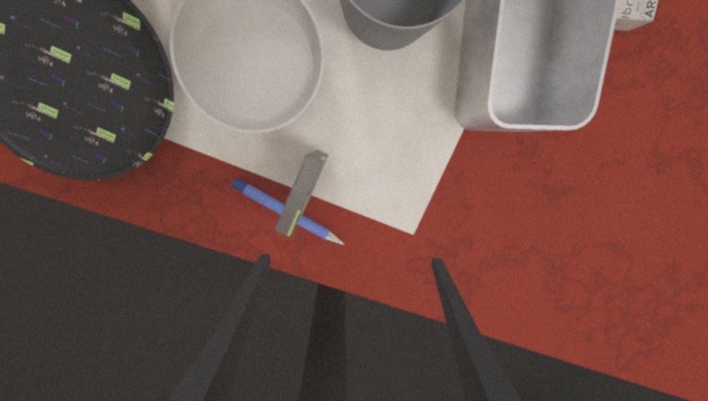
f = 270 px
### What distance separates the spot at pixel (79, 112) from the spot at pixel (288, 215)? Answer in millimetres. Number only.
259

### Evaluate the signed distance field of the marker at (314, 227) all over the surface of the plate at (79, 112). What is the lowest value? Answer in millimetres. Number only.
77

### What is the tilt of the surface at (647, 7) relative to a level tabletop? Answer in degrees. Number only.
0

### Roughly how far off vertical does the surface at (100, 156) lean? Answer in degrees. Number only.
71

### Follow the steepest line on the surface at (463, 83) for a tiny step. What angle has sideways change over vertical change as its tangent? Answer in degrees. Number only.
0

